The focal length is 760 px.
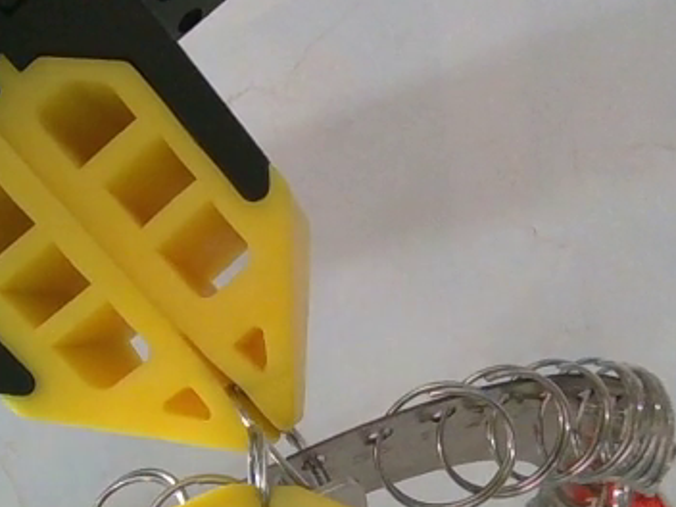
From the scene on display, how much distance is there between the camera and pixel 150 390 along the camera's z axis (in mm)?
105

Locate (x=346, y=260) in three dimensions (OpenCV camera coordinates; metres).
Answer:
(0.003, 0.003, 0.348)

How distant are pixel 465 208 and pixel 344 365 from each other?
95 mm

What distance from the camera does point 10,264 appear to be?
0.100 m

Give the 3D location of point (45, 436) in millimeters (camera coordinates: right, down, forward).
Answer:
(-129, 81, 320)

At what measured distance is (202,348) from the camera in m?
0.106

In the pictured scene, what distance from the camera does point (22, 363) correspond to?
0.102 m

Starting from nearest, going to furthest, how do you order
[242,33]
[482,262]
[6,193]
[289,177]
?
[6,193], [482,262], [289,177], [242,33]

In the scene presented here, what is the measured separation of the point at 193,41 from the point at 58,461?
291mm

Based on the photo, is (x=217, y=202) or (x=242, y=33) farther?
(x=242, y=33)

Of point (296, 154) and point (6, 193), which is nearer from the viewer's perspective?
point (6, 193)

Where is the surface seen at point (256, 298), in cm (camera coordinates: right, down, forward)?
(-1.2, 0.6, 10.6)

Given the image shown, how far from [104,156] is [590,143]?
0.992 ft

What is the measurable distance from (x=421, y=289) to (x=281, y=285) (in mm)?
228

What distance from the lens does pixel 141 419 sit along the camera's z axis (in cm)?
10.6

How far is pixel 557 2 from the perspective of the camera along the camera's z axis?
43.2 cm

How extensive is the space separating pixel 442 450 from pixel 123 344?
54 millimetres

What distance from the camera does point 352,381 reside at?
30.9 centimetres

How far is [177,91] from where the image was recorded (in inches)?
3.98

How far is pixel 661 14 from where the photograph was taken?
0.408 metres

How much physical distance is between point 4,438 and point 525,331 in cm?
22.9

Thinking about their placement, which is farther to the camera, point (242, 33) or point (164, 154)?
point (242, 33)

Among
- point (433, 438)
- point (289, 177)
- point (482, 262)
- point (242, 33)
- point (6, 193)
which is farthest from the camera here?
point (242, 33)
